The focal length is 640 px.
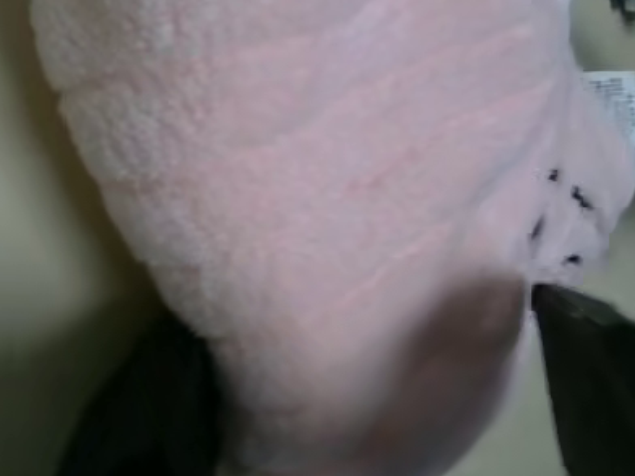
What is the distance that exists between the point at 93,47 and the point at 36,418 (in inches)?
2.20

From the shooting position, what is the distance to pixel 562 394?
110mm

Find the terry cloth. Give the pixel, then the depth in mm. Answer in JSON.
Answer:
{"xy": [324, 136], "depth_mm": 96}

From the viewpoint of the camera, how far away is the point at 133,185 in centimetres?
9.1

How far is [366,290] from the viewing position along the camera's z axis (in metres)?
0.103

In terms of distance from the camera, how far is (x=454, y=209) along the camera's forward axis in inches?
4.49

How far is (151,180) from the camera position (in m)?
0.090

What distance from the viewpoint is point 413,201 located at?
0.108 meters

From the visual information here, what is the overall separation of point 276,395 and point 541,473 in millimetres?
176

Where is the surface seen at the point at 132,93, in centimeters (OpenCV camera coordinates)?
(-2.5, -2.0, 8.7)

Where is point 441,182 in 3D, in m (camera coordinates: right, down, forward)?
(0.021, -0.010, 0.111)

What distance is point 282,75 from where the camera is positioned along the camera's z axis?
0.297 feet

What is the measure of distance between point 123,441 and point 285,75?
5.4 centimetres

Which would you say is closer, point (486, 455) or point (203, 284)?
point (203, 284)

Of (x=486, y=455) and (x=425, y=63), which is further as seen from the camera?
(x=486, y=455)

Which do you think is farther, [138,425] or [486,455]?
[486,455]

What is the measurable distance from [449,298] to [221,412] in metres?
0.045

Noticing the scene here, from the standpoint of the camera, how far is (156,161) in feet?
0.293
